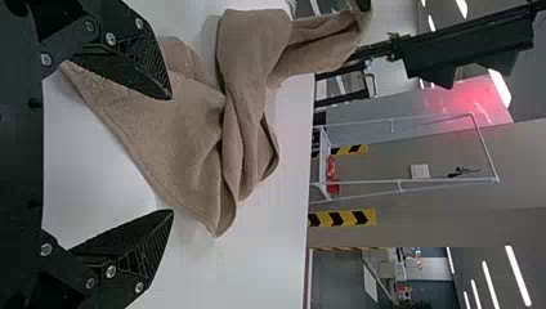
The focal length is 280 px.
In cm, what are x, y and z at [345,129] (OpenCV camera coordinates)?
(61.6, -21.6, 251.7)

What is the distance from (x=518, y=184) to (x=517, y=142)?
0.339 meters

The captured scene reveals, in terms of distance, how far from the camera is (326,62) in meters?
0.444

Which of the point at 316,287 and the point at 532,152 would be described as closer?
the point at 532,152

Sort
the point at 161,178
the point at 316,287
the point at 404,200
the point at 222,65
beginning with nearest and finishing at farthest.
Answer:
the point at 161,178 → the point at 222,65 → the point at 404,200 → the point at 316,287

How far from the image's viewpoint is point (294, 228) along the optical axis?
23.35 inches

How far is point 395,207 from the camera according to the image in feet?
6.764

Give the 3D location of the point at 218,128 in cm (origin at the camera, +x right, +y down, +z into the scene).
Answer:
(-7.3, -3.1, 34.8)

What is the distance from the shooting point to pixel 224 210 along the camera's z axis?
0.325 m

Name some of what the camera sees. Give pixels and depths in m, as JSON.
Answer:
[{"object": "towel", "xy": [187, 138], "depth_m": 0.305}]

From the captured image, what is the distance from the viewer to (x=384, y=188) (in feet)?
7.074

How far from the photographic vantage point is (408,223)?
208.5cm

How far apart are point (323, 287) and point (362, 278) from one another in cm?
290.8

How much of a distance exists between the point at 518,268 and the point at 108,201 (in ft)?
21.694

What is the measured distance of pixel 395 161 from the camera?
226.1cm

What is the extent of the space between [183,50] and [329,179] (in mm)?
1968

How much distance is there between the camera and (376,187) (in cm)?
218.5

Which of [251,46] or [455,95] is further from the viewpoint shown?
[455,95]
